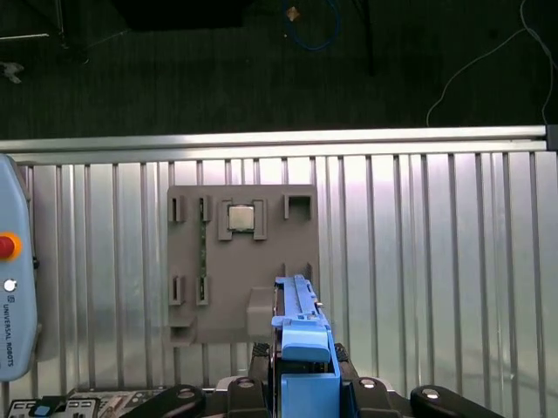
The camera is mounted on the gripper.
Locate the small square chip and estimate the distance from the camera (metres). x=242, y=220, 0.46 metres
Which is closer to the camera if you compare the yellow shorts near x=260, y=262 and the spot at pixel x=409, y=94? Yellow shorts not visible.
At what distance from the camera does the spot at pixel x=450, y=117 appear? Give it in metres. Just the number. 1.30
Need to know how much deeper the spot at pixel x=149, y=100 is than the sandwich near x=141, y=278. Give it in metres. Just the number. Not found.
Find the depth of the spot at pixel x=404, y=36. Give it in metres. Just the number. 1.30
